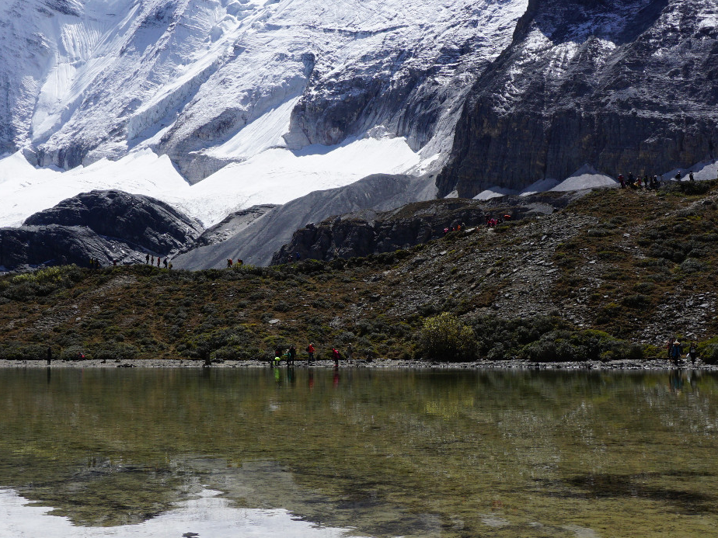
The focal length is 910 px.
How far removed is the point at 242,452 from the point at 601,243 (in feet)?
133

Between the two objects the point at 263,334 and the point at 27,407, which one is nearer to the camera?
the point at 27,407

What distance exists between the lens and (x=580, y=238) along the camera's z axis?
53.2 meters

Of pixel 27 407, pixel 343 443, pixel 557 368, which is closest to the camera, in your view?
pixel 343 443

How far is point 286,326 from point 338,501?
42.6 meters

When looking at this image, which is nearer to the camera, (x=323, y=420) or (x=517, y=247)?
(x=323, y=420)

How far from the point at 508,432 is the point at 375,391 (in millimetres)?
11515

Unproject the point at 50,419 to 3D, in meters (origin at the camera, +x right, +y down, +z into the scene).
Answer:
(-7.04, 3.44, 20.27)

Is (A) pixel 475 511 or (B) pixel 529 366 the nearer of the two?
(A) pixel 475 511

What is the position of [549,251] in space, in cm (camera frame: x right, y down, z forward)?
(1078, -97, 5243)

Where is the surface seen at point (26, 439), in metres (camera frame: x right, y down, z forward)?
(-6.22, 3.18, 16.59)

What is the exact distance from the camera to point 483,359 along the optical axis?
42.8m

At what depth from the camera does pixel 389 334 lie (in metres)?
49.5

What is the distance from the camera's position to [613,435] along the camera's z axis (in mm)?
16536

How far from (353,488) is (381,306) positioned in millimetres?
42762

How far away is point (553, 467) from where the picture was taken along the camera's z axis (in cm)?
1292

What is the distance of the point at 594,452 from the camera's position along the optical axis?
14339 mm

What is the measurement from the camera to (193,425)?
1887cm

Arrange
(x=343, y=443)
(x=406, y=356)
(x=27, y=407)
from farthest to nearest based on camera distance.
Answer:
(x=406, y=356) > (x=27, y=407) > (x=343, y=443)

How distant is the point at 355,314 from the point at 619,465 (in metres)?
40.8

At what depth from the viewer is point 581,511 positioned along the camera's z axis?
9.96 meters

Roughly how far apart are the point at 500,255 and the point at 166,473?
43849 millimetres

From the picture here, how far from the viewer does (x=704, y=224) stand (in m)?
51.2
